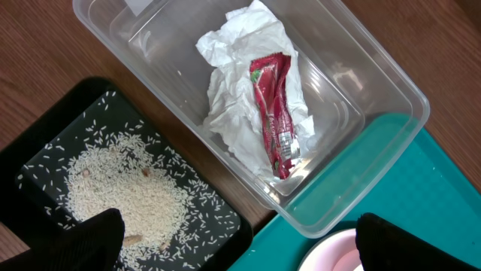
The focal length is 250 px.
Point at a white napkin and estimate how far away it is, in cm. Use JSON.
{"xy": [251, 38], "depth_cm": 28.9}
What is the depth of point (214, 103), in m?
0.287
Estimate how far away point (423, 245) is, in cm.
6.7
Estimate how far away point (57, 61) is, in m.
0.301
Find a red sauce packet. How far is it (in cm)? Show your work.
Position in the image: (269, 67)
Opposite edges: (269, 56), (281, 179)
Span in pixels = √((281 - 269)² + (179 - 56)²) = 124 px
True span ≈ 13.6 cm
Depth = focal length · true span / span in pixels = 250 · 13.6 / 124 = 27.4 cm
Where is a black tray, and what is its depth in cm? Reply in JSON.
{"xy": [55, 142], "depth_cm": 29.8}
